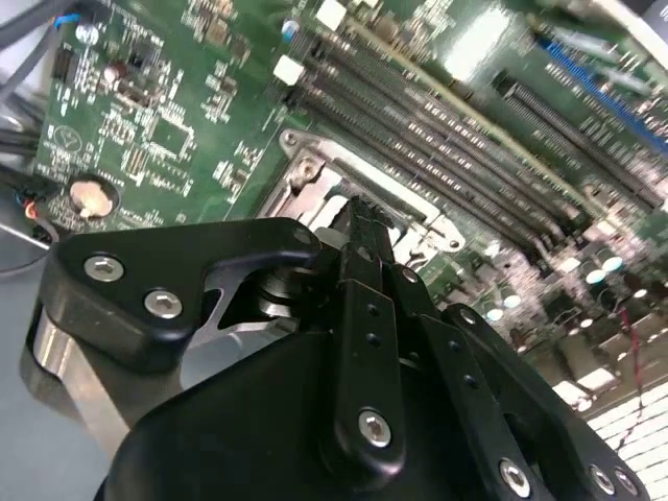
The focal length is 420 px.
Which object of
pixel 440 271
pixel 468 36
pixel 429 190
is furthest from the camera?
pixel 440 271

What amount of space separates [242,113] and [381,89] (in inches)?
2.31

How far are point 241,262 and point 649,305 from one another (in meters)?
0.22

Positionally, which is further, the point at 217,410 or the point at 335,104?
the point at 335,104

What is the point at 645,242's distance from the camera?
19.8 cm

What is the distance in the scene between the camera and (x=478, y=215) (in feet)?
0.64

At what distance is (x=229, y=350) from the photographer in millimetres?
233

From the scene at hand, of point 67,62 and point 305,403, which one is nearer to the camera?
point 305,403

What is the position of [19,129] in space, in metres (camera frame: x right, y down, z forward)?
(-0.154, -0.059, 0.202)

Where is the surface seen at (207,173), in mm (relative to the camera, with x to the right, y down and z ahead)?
(-58, -35, 192)

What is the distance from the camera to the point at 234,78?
166mm

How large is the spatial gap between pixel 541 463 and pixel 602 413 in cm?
17.1

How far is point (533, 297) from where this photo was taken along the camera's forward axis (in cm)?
22.2

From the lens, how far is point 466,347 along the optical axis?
9.5 centimetres

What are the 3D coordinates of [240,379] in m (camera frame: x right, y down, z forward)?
(-0.015, 0.021, 0.068)

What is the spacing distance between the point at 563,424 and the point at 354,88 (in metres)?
0.13

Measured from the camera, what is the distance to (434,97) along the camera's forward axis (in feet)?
0.53

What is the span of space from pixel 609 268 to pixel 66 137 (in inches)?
10.30

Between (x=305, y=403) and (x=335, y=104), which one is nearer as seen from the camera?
(x=305, y=403)

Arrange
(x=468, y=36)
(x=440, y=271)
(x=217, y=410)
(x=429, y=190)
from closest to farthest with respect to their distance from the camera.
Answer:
(x=217, y=410) < (x=468, y=36) < (x=429, y=190) < (x=440, y=271)

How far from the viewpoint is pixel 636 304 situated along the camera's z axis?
21.0cm

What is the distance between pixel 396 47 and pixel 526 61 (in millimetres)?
50

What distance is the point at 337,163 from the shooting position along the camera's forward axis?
0.598 ft
